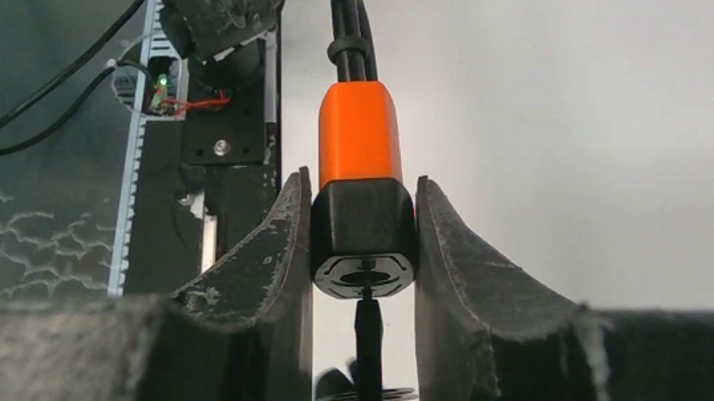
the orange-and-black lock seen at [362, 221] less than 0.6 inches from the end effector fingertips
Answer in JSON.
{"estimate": false}
